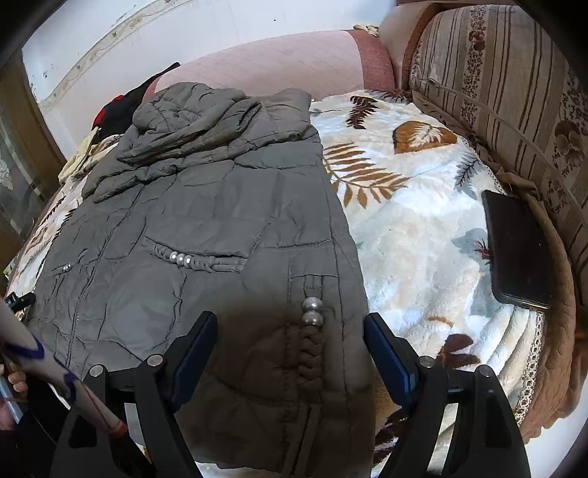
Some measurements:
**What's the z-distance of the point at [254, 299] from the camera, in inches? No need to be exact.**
5 in

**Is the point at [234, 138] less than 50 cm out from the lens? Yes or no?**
Yes

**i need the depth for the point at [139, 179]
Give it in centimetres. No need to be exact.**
29 cm

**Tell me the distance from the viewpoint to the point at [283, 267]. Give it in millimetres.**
150 mm

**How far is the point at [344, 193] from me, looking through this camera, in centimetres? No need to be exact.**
24 cm

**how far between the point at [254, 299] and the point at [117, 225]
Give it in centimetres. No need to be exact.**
24 cm

